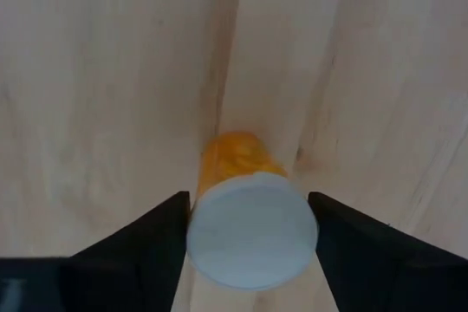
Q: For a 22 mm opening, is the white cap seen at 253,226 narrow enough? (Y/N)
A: N
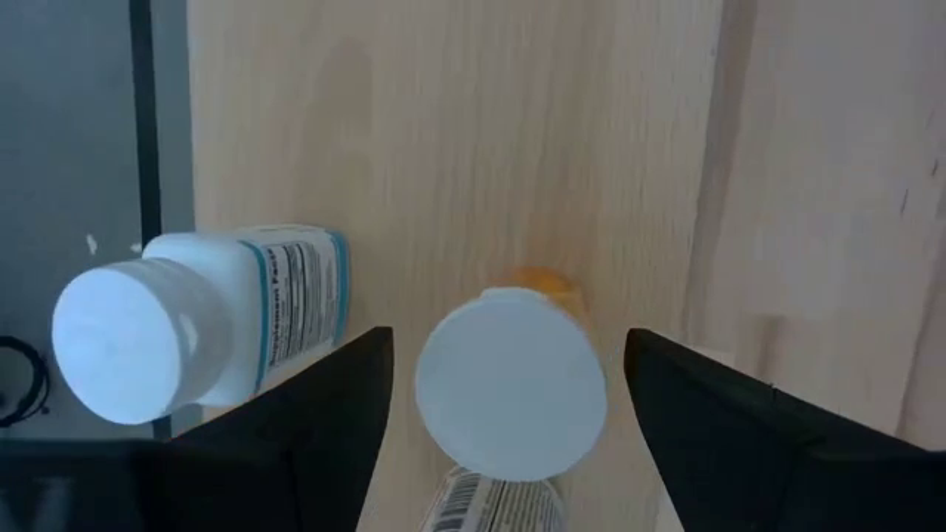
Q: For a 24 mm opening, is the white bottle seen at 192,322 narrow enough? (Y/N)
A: N
